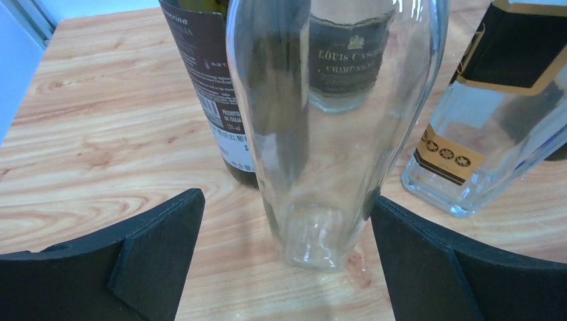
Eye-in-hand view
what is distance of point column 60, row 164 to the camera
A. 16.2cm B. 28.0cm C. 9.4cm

B.

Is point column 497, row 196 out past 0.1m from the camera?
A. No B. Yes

B.

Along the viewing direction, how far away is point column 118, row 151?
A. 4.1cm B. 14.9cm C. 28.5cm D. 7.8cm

C.

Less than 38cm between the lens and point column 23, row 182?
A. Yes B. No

A.

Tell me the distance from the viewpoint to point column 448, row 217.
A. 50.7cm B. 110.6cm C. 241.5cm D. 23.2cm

D.

